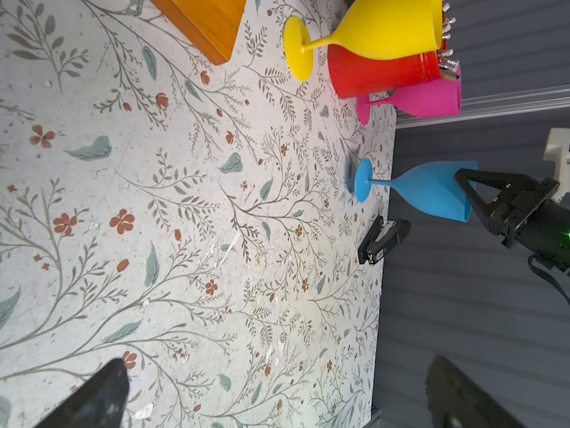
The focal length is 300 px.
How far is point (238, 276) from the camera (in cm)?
31.7
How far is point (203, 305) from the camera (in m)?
0.277
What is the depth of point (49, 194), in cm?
18.0
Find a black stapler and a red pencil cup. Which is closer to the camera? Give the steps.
Black stapler: pixel (376, 248), depth ≈ 59.5 cm
Red pencil cup: pixel (361, 76), depth ≈ 46.2 cm
Compare the depths: 46.2 < 59.5
Closer: red pencil cup
